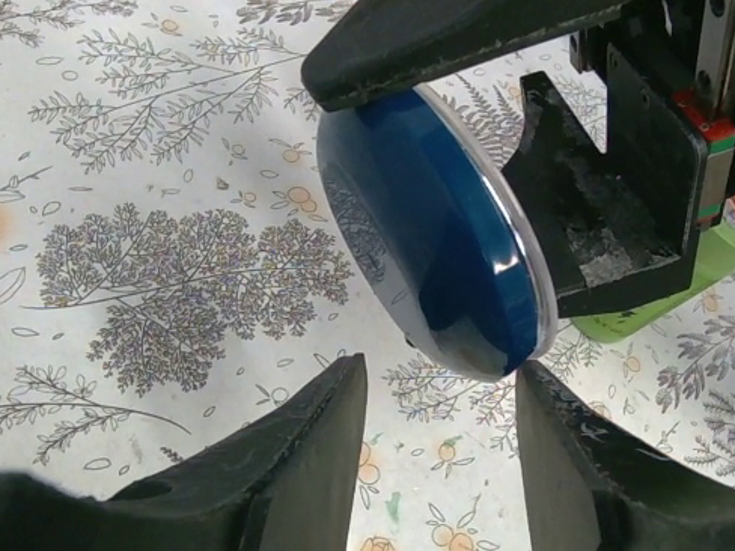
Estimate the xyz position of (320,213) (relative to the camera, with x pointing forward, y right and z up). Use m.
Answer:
(0.333, -0.023, 0.031)

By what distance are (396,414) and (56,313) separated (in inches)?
5.74

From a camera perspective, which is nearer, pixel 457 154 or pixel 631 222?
pixel 457 154

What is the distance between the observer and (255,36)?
0.375 m

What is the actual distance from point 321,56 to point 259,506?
83 mm

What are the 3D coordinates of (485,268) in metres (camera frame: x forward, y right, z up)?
(0.113, 0.021, 0.001)

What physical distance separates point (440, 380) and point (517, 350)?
0.194 metres

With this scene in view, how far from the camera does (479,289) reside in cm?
11.6

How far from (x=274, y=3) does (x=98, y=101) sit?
0.417 feet

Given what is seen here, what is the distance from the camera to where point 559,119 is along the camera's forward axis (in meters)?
0.215

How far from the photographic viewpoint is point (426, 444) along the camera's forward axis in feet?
0.959

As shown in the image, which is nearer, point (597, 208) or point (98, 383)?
point (597, 208)

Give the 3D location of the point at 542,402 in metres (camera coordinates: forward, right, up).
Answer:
(0.108, 0.030, -0.022)

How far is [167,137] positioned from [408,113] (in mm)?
233

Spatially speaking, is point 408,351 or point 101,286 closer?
point 101,286

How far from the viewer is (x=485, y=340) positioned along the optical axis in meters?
0.122

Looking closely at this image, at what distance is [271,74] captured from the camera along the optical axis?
1.201ft

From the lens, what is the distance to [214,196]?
0.319 metres

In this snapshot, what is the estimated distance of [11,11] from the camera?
332 mm

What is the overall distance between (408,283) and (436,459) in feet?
0.600

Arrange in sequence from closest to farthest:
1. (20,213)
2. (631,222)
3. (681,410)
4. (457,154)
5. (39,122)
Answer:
(457,154) < (631,222) < (20,213) < (39,122) < (681,410)

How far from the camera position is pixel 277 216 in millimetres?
324

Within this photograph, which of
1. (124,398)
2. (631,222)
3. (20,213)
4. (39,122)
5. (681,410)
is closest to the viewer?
(631,222)
